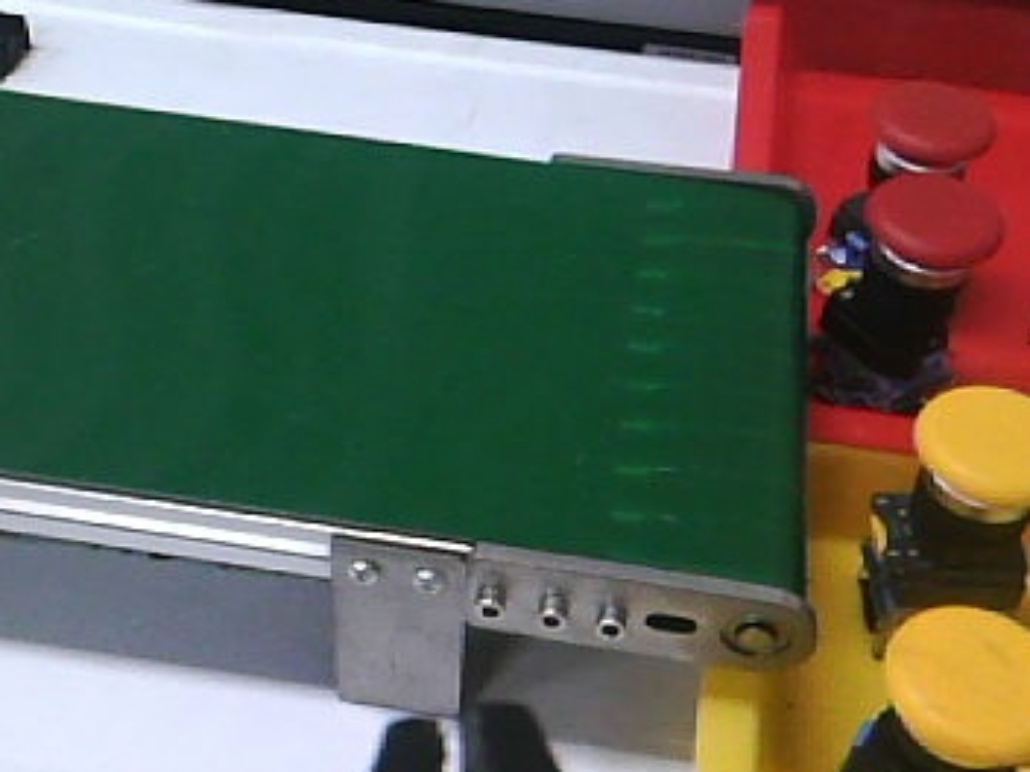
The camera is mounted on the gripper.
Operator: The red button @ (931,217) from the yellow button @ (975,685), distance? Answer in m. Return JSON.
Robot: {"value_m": 0.15}
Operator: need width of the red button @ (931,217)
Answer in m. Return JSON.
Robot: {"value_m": 0.04}
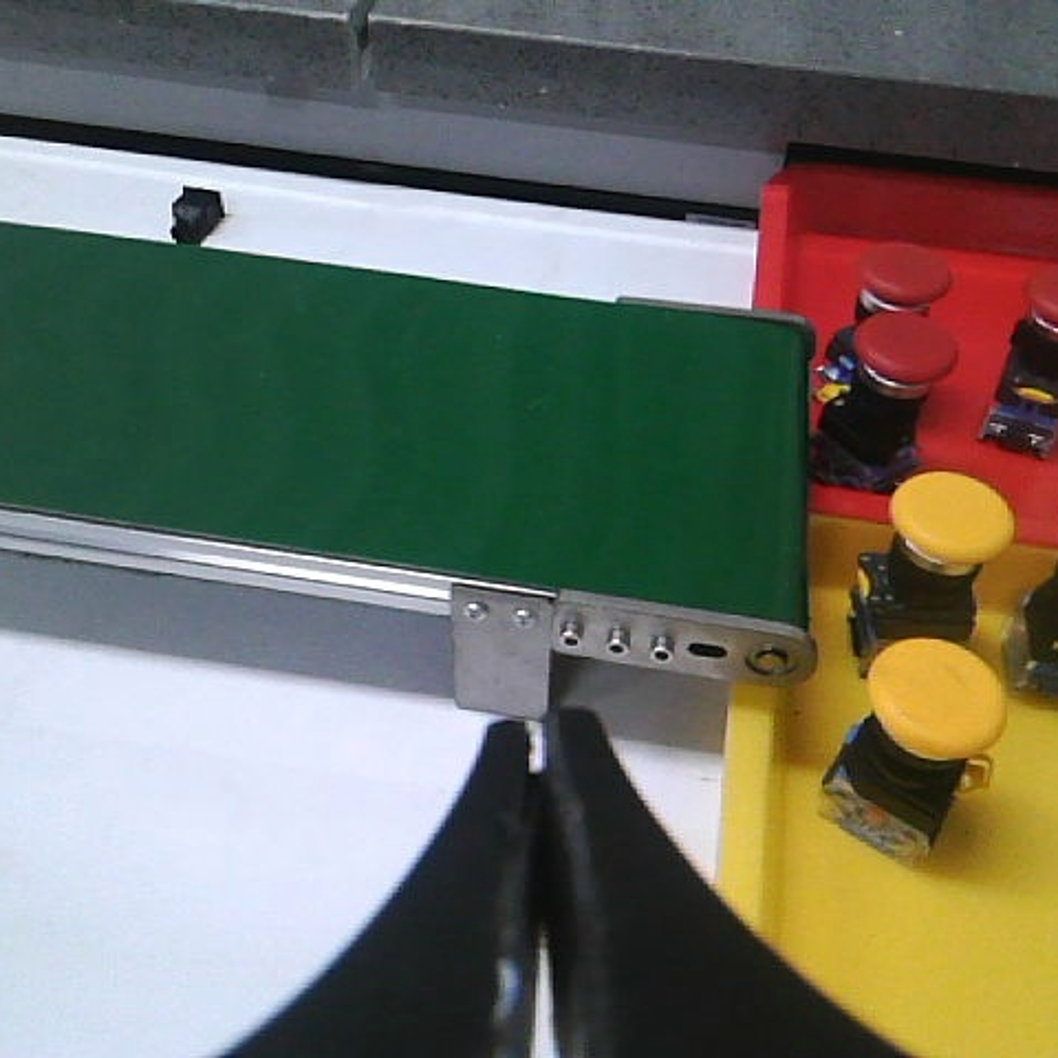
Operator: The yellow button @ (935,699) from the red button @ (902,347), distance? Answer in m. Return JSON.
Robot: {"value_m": 0.15}
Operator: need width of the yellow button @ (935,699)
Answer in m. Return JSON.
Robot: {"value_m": 0.04}
